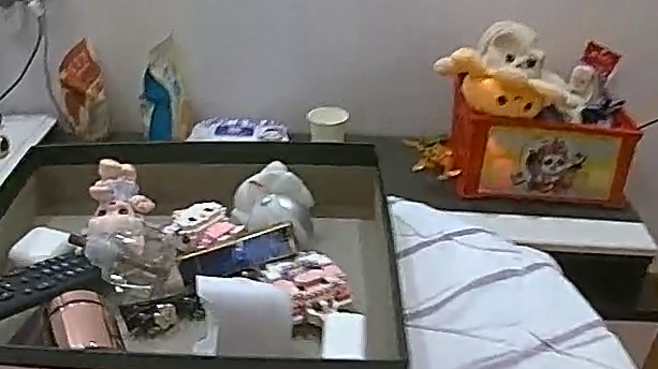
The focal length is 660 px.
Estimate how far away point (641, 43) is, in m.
1.12
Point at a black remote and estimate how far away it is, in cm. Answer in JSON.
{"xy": [3, 296], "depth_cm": 37.4}
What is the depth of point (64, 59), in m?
1.20
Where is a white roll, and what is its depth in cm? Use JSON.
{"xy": [245, 316], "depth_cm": 36.1}
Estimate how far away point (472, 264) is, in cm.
45.0
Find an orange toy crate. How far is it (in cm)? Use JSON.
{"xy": [541, 148], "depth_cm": 104.7}
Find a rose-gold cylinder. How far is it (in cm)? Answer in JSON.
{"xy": [82, 319], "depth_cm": 36.3}
